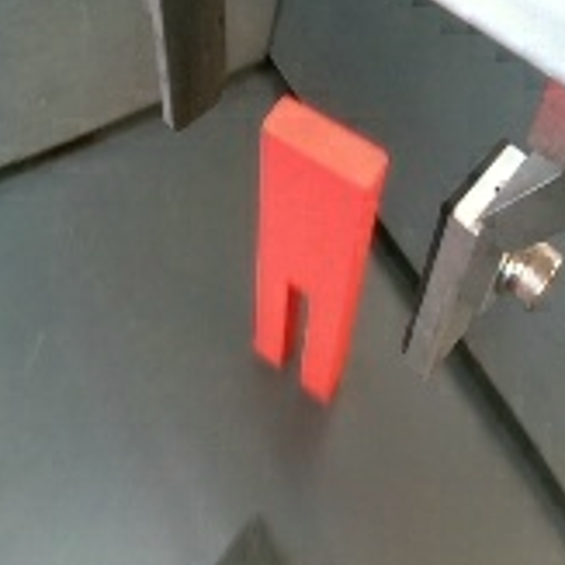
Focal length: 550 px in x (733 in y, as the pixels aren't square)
> I'd like to know which is nearer the camera: the spot at [192, 36] or the spot at [22, 313]. Answer in a sentence.
Between the spot at [192, 36] and the spot at [22, 313], the one closer to the camera is the spot at [192, 36].
> I'd like to know which is nearer the camera: the spot at [265, 272] or the spot at [497, 102]. Answer in a sentence.
Between the spot at [265, 272] and the spot at [497, 102], the one closer to the camera is the spot at [265, 272].
> I'd like to know which is nearer the camera: the spot at [528, 8] or the spot at [88, 1]. Answer in a sentence.
Between the spot at [528, 8] and the spot at [88, 1], the one closer to the camera is the spot at [528, 8].
